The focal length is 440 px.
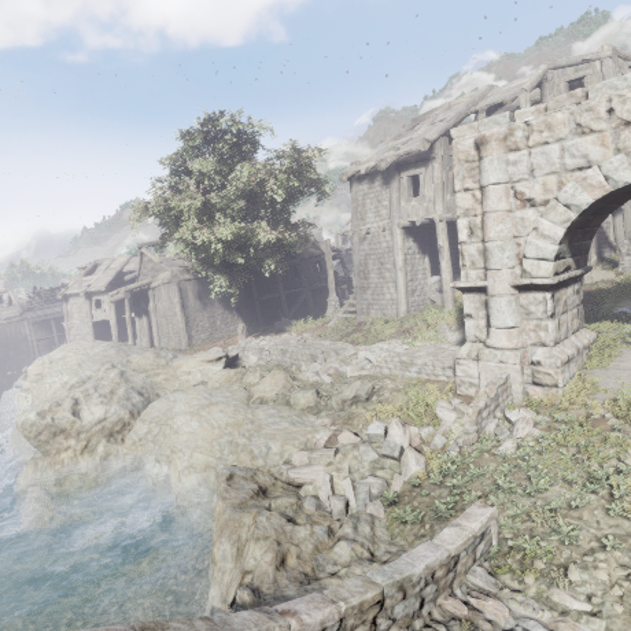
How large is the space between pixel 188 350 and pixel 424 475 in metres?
23.5

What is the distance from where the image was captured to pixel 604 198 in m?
9.24

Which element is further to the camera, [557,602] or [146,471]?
[146,471]

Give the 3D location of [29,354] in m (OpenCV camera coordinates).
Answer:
(-34.62, 4.73, 50.36)

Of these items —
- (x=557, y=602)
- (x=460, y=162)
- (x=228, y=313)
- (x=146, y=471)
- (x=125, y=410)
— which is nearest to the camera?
(x=557, y=602)

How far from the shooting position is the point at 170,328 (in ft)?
105

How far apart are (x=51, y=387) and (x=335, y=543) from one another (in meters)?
23.2

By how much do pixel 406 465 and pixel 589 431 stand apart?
11.2 feet

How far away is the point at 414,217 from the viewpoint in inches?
784

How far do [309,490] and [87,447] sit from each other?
9007 mm

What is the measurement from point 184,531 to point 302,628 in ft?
29.2

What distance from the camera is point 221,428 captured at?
43.0ft

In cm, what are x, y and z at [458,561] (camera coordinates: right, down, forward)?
(192, 336, 629)

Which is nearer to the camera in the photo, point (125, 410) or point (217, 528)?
point (217, 528)

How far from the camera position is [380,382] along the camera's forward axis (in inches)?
535

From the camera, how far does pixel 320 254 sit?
38.9 m

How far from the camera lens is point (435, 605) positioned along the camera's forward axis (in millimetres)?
5879

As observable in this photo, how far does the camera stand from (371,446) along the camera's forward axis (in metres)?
10.1

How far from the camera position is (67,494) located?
43.0ft

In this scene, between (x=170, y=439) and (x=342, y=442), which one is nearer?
(x=342, y=442)

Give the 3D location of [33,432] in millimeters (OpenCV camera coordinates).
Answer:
(-9290, 3853, 13788)

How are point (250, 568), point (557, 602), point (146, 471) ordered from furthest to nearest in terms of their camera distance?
point (146, 471), point (250, 568), point (557, 602)

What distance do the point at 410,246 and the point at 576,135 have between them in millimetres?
12068
